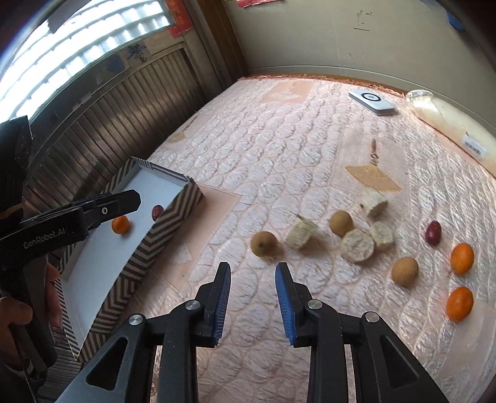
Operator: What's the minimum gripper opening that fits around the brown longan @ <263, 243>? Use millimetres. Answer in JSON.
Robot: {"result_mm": 26}
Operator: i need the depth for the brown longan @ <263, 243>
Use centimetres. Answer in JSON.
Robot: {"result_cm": 17.1}
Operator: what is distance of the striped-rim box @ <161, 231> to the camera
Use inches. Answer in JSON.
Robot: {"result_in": 8.3}
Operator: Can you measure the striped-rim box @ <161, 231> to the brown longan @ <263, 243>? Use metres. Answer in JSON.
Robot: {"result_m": 0.125}
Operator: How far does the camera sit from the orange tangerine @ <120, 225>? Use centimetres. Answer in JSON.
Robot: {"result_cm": 24.6}
